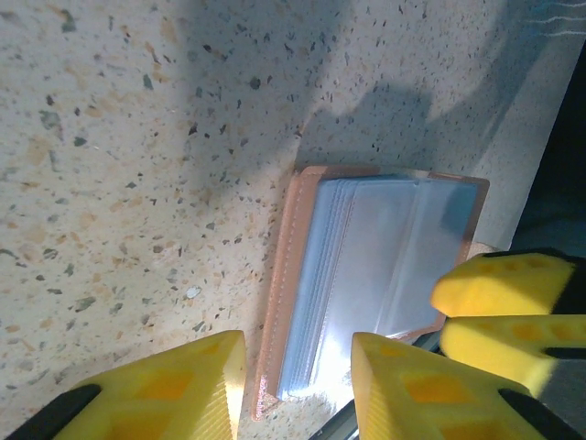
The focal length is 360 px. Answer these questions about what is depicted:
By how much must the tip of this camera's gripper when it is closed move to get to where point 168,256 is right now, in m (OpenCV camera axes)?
(-0.035, -0.024, 0.002)

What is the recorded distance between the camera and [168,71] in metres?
0.080

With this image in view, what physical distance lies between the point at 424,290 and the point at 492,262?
37 millimetres

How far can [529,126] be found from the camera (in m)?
0.376

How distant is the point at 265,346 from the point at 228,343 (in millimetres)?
63

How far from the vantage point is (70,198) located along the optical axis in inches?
2.89

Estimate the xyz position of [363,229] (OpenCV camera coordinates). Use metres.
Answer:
(0.028, 0.004, 0.143)

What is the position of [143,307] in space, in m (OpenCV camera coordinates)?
(-0.040, 0.023, 0.095)

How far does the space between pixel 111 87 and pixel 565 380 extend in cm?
16.2

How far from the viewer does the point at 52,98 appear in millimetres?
66

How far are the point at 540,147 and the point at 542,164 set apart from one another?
106 mm

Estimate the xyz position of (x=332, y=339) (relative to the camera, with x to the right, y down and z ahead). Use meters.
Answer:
(0.017, 0.052, 0.153)

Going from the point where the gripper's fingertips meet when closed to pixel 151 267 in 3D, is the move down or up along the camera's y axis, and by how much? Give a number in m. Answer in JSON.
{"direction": "up", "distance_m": 0.022}

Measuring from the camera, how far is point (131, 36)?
0.072 meters

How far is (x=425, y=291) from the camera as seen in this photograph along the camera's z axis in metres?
0.196

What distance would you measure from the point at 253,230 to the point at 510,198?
1.359 feet

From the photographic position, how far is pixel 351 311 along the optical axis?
0.511 ft

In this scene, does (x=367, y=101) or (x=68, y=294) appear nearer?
(x=68, y=294)

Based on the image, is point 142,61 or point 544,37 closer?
point 142,61

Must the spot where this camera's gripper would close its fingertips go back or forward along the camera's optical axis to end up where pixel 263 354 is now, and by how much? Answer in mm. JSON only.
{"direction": "forward", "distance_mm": 48}

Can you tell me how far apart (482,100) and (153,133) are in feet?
0.763

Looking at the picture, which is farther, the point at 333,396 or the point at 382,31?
the point at 333,396

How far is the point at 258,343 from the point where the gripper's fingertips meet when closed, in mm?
50

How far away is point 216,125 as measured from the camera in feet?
0.306

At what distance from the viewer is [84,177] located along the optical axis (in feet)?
0.243

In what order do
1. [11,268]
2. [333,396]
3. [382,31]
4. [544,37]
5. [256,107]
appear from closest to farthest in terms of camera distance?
[11,268] < [256,107] < [382,31] < [333,396] < [544,37]

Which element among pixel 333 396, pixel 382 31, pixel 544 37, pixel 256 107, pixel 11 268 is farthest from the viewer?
pixel 544 37
